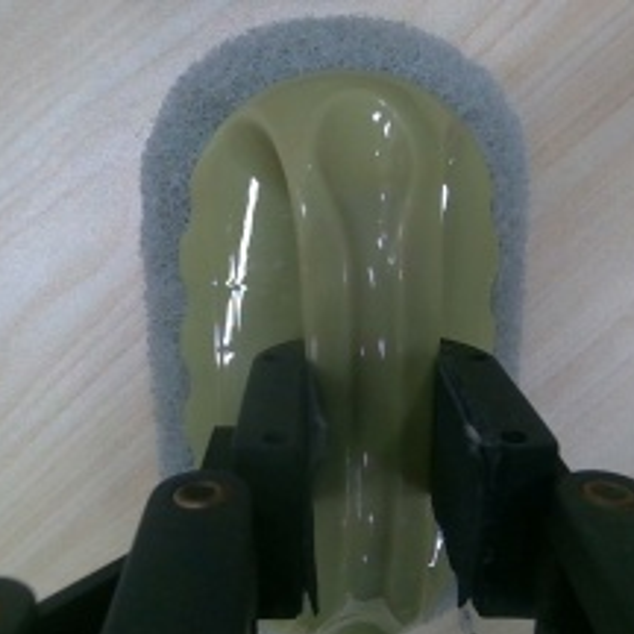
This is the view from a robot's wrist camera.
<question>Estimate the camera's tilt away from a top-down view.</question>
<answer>12°.</answer>
